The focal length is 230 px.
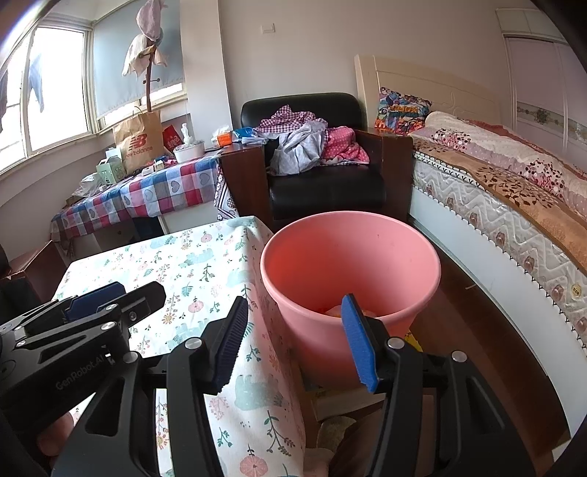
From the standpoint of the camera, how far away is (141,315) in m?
0.10

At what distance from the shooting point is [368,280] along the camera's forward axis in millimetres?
374

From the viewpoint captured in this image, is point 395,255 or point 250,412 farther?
point 395,255

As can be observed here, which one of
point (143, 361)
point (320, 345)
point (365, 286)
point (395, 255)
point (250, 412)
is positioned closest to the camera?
point (143, 361)

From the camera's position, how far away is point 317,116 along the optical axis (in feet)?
4.09

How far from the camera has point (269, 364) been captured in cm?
19.5

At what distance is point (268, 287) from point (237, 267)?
4.12 inches

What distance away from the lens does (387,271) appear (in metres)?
0.34

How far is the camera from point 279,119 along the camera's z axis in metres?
1.21

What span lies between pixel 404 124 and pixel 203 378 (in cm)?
157.0

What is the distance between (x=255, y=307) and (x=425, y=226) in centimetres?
106.0

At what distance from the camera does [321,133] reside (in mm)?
1035

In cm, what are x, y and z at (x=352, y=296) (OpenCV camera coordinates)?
(3.0, 2.8, 11.3)

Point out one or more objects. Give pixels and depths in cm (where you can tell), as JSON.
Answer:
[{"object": "bed", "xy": [514, 191]}, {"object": "pink bucket", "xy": [350, 272], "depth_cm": 37.9}]

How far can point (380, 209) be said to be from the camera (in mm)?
1066

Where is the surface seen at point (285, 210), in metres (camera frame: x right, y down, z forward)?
(-0.039, -0.138, 0.981)

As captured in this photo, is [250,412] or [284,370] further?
[284,370]

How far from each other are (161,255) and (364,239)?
364mm
